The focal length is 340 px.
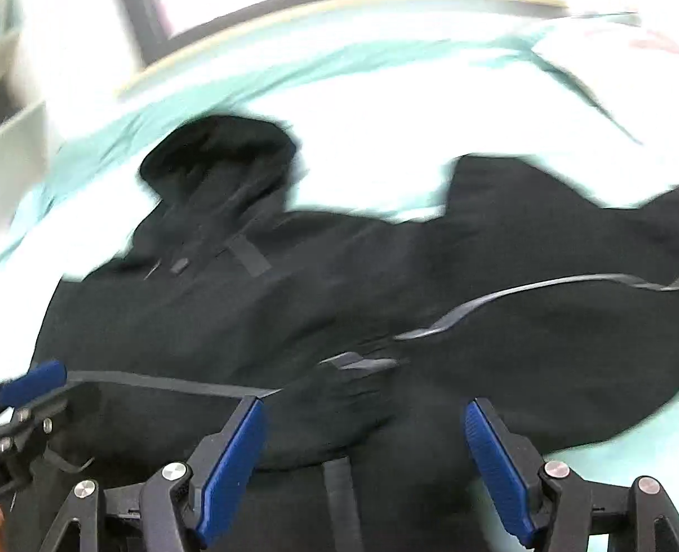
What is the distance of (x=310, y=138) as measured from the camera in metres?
0.613

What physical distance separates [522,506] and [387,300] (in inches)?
9.13

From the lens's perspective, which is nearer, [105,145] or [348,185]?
[348,185]

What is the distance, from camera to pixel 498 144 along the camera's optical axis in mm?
472

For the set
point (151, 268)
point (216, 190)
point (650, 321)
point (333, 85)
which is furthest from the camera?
point (333, 85)

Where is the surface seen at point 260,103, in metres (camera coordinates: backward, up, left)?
(-0.827, 0.465, 0.217)

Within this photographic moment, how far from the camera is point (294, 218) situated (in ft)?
1.370

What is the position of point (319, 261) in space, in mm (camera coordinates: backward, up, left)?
(-356, 15, 21)

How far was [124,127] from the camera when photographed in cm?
91.9

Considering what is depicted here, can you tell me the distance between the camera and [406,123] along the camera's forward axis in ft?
1.901

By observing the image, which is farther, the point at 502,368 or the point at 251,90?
the point at 251,90

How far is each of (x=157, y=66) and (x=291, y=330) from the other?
1.059m

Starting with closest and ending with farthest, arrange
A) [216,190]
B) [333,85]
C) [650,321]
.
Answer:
[650,321] → [216,190] → [333,85]

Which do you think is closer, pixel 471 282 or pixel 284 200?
pixel 471 282

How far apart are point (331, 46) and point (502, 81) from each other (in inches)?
18.39

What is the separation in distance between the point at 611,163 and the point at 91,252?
924 mm

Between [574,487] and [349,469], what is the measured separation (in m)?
0.165

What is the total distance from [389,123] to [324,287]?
0.408 m

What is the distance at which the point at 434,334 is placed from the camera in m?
0.238

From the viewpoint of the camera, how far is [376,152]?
519mm

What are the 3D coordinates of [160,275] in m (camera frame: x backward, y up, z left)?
(-0.389, 0.006, 0.224)

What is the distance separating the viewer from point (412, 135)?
1.772 ft

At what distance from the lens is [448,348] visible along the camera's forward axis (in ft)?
0.738
